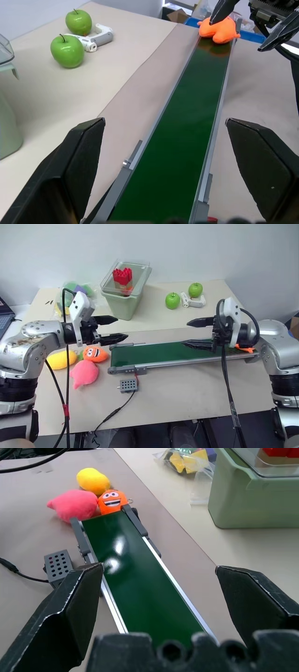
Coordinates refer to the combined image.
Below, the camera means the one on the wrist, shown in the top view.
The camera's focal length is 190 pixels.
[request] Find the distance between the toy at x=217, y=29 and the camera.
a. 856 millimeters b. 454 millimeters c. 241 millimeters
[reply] b
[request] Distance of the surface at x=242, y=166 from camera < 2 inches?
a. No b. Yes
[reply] a
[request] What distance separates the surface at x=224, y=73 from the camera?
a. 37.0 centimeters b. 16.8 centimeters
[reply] a
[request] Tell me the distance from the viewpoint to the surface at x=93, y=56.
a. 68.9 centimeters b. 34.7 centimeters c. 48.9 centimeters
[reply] c
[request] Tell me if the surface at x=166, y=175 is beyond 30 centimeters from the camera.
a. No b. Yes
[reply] a
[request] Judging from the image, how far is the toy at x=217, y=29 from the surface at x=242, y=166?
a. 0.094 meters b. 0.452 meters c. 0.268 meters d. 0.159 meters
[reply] b
